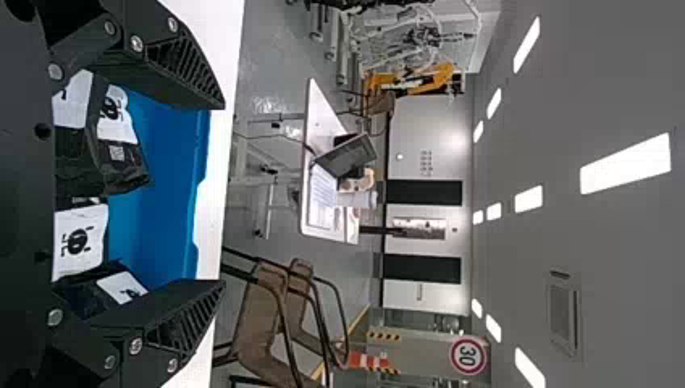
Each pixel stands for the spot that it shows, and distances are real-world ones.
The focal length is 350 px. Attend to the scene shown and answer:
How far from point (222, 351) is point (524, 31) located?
615.7 centimetres

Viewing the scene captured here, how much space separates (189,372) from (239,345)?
949 mm

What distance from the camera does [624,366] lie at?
2.776m

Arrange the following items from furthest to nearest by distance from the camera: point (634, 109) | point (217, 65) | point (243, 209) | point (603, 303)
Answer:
point (603, 303) > point (634, 109) > point (243, 209) > point (217, 65)

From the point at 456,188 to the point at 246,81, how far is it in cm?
753.7

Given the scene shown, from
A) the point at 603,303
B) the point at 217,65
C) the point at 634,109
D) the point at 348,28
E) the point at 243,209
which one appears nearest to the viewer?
the point at 217,65

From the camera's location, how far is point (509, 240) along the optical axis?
20.240ft

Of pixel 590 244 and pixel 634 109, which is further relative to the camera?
pixel 590 244

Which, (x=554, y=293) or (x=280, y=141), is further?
(x=554, y=293)

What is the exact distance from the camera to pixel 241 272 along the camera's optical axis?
141.8cm

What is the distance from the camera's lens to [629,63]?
283.2cm

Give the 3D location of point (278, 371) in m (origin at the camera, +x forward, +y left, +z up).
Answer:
(1.452, 0.289, -0.744)

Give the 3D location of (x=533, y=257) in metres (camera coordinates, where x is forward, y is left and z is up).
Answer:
(4.972, -2.648, -0.934)

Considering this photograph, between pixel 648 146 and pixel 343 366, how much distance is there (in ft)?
8.346

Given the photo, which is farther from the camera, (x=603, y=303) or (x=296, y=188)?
(x=603, y=303)

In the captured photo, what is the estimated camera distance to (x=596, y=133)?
3308 millimetres

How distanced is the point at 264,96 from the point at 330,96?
181.6cm

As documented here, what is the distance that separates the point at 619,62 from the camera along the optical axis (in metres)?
2.971

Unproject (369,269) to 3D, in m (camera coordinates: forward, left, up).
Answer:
(8.658, -0.520, -1.895)

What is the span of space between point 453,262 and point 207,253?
947.2cm

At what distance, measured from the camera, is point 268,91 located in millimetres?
2695

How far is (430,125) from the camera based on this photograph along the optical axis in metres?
8.839

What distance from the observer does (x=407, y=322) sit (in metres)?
9.667
